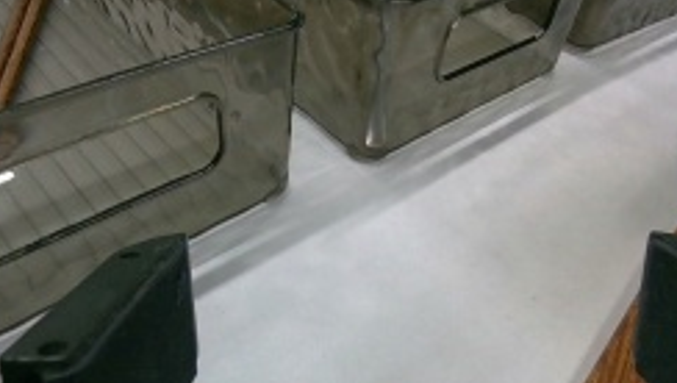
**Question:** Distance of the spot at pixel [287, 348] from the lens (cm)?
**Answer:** 19.5 cm.

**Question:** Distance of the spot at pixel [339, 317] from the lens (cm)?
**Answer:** 20.5 cm.

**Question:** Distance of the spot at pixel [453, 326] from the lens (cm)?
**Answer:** 20.7 cm.

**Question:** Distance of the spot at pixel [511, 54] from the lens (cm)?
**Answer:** 29.0 cm.

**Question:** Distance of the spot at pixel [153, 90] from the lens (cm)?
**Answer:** 17.2 cm.

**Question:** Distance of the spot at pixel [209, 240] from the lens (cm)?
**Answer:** 22.5 cm.

